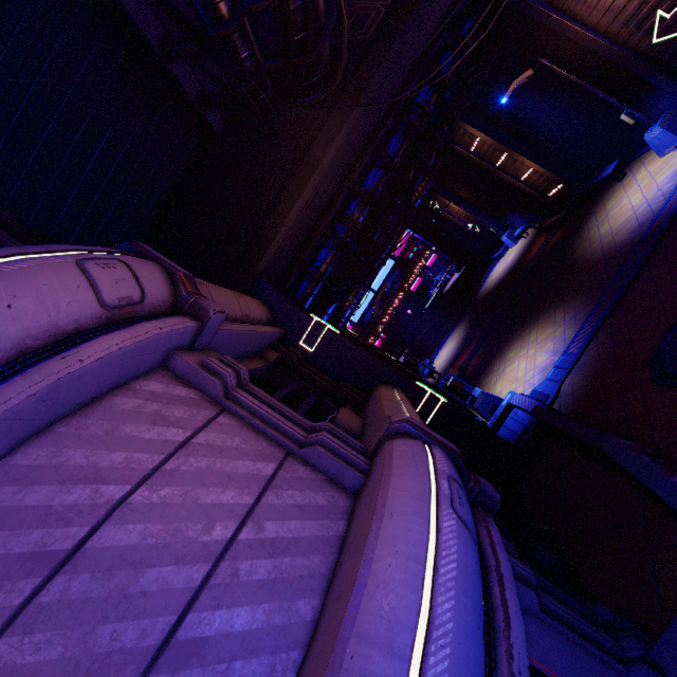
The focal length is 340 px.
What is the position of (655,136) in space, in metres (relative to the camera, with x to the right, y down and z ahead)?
(11.36, -7.22, 12.13)

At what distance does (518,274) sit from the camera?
20047 mm

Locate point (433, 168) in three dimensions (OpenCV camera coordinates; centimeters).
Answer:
(628, -1125, 2244)

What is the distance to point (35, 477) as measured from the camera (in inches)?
113

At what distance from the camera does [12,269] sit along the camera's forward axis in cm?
309

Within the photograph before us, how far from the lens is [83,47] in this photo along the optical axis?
6.04m

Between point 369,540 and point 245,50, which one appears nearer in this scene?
point 369,540

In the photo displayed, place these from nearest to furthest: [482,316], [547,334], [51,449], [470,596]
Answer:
[470,596] < [51,449] < [547,334] < [482,316]

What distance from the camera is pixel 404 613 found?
7.98 ft

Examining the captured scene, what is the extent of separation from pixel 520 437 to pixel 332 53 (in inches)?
472

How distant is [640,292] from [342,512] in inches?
406

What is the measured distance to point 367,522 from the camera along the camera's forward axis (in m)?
3.26

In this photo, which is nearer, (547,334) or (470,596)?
(470,596)

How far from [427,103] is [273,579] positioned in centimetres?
1554

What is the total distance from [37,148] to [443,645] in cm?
938

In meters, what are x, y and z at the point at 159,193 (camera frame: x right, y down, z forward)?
(-5.02, -4.08, 9.48)

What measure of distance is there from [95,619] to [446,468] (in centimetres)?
345

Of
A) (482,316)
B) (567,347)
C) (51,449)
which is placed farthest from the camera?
(482,316)

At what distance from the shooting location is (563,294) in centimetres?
1334

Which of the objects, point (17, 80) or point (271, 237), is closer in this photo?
point (17, 80)

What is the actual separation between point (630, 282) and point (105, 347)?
41.8ft

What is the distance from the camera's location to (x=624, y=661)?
414cm

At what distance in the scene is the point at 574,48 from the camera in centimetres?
1245
